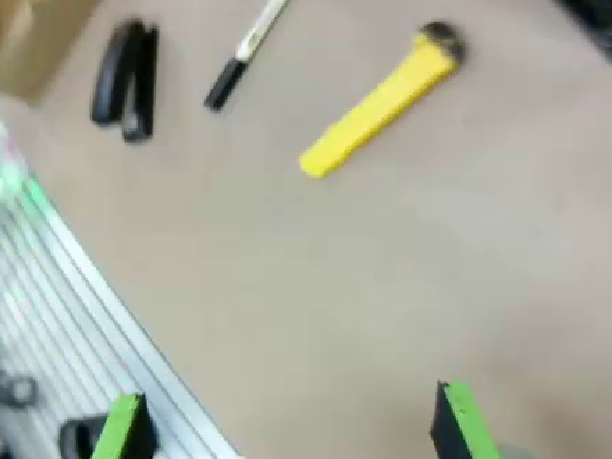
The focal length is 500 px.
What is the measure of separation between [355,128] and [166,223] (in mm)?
182

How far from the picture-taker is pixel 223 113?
1.343 feet

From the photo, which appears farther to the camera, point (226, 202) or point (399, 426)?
point (226, 202)

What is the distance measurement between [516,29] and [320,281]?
22.4cm

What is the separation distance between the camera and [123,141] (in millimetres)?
460

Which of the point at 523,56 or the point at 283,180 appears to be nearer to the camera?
the point at 523,56

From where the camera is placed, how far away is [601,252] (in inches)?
10.70

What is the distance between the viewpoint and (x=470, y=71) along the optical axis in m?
0.323

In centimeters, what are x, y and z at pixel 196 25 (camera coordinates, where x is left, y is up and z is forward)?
(9.7, 19.0, 43.7)

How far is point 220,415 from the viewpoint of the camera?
0.372 meters

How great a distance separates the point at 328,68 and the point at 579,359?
0.870 ft

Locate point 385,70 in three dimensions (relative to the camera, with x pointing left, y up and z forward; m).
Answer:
(-0.058, 0.114, 0.350)

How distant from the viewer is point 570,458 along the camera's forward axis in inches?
10.27

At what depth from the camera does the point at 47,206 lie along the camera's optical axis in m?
0.711

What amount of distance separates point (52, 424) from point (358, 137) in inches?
24.87

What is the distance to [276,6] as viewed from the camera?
396 mm

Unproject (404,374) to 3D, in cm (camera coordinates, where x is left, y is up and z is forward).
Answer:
(-6.5, -9.3, 31.7)

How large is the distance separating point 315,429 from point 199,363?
0.359 ft

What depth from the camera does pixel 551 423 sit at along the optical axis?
0.888 ft

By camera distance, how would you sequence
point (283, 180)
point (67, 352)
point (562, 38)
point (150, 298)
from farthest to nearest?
point (67, 352) → point (150, 298) → point (283, 180) → point (562, 38)

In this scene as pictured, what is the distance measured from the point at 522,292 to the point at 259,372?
7.66 inches

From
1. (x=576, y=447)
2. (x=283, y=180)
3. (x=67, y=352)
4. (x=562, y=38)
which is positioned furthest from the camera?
(x=67, y=352)

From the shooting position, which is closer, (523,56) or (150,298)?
(523,56)
